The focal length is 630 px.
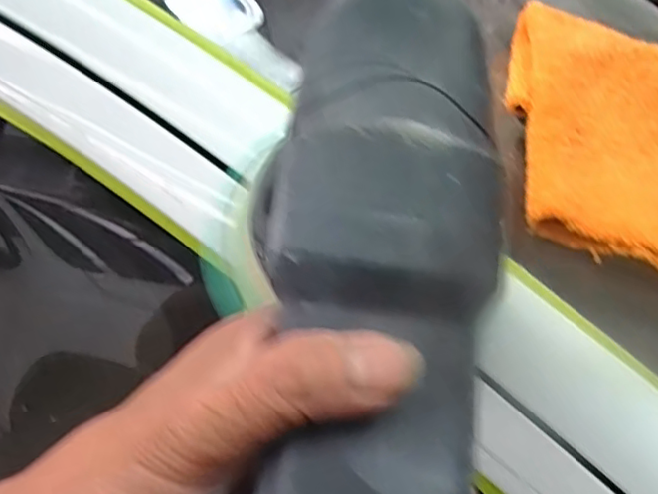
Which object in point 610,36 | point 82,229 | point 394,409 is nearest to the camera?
point 394,409

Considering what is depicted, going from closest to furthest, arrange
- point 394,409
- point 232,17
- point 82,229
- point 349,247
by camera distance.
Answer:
point 394,409 < point 349,247 < point 232,17 < point 82,229

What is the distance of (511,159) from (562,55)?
0.09m

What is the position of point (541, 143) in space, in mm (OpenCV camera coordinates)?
(137, -66, 399)

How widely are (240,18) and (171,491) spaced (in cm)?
32.8

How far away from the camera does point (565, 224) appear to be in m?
0.36

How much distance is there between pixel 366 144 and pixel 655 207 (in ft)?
0.90

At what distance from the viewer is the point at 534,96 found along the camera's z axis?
1.382 feet

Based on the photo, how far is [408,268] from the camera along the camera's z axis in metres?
0.18

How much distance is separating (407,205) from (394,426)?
64mm

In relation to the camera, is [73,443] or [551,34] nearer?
[73,443]

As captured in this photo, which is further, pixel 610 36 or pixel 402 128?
pixel 610 36

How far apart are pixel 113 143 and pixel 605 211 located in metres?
0.46

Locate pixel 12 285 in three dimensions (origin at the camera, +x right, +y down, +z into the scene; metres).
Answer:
(-0.671, 0.084, 1.389)

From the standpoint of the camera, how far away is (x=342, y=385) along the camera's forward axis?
0.500 feet

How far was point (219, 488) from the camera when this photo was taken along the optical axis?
0.17 metres

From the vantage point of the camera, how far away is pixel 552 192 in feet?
1.20

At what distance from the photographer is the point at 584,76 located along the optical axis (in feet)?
1.42

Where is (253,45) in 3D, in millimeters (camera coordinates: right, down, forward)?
(-49, -134, 428)

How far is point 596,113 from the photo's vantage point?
41.7 cm

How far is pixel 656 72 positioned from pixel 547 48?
0.08 m

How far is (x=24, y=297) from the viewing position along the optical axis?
1.42m

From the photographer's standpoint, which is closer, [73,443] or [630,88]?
[73,443]
